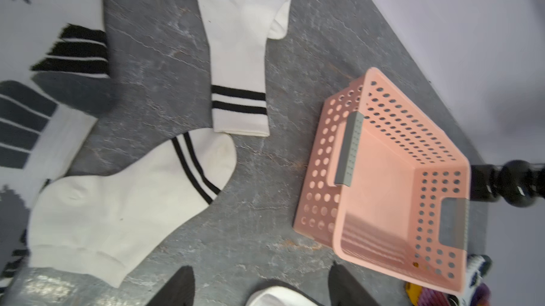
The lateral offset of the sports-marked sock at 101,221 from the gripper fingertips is 14 centimeters left.
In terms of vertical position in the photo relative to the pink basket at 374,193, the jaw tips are further down.
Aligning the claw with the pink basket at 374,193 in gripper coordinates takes 21 centimeters right and 12 centimeters down.
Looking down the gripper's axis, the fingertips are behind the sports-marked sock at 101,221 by 7 centimeters.
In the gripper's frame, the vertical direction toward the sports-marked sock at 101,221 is down.
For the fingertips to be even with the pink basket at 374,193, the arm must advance 24 centimeters.
